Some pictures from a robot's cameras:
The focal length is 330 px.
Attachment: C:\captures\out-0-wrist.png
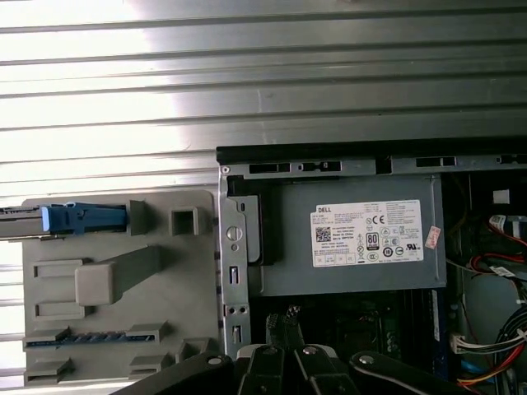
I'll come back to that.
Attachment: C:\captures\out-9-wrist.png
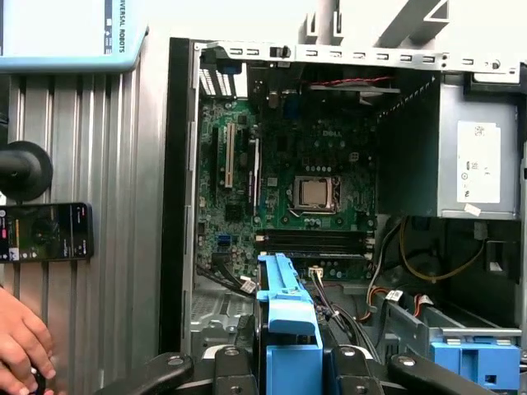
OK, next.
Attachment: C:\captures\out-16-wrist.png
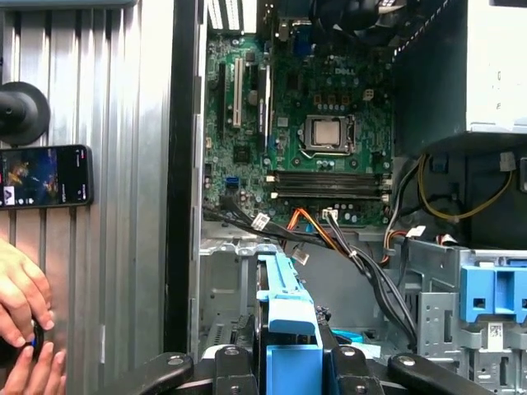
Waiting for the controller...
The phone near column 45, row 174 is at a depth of 415 mm.
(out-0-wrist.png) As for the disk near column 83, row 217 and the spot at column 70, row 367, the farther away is the spot at column 70, row 367.
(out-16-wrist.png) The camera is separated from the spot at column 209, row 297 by 428 mm.
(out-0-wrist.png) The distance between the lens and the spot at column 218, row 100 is 382 mm.
